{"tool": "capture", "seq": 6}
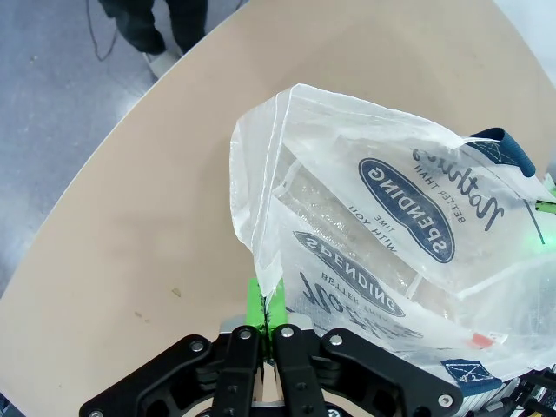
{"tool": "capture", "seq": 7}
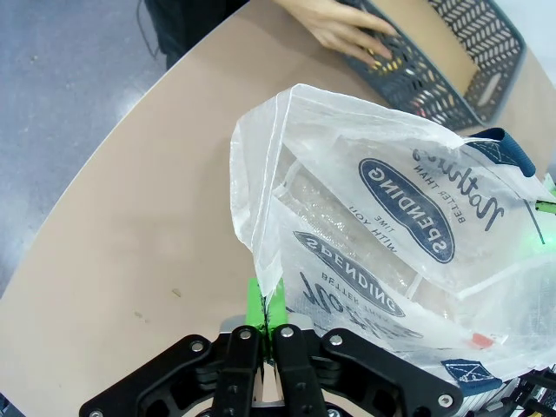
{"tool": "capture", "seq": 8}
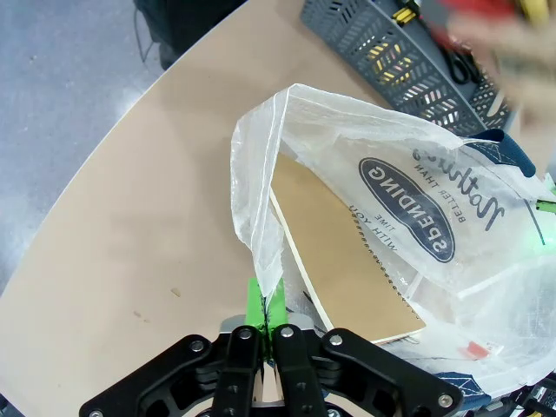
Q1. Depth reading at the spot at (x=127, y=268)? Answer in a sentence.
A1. The spot at (x=127, y=268) sits 34.8 cm from the camera.

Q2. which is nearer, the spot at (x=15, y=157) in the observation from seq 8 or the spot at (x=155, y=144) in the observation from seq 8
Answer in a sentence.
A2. Of the spot at (x=15, y=157) in the observation from seq 8 and the spot at (x=155, y=144) in the observation from seq 8, the one in front from the camera's view is the spot at (x=155, y=144) in the observation from seq 8.

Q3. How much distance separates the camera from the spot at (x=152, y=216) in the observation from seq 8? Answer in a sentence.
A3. The spot at (x=152, y=216) in the observation from seq 8 has a depth from the camera of 35.1 cm.

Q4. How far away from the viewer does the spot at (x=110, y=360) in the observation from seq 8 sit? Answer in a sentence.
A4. The distance from the camera to the spot at (x=110, y=360) in the observation from seq 8 comes out to 34.6 cm.

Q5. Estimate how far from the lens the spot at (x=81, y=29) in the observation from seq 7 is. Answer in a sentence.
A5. The depth of the spot at (x=81, y=29) in the observation from seq 7 is 110.8 cm.

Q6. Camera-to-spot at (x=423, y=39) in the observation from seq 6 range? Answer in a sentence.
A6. Measured from the camera, the spot at (x=423, y=39) in the observation from seq 6 is 41.0 cm away.

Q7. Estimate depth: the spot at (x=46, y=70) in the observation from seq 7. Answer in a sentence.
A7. The spot at (x=46, y=70) in the observation from seq 7 has a depth from the camera of 108.6 cm.

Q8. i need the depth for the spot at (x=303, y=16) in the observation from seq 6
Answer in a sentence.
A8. The spot at (x=303, y=16) in the observation from seq 6 appears at a camera distance of 37.4 cm.

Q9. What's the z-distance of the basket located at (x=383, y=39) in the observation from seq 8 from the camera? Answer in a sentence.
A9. By my estimate, the basket located at (x=383, y=39) in the observation from seq 8 is 31.7 cm from the camera.

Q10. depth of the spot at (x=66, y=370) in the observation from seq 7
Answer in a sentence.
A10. The spot at (x=66, y=370) in the observation from seq 7 is at a depth of 33.5 cm.

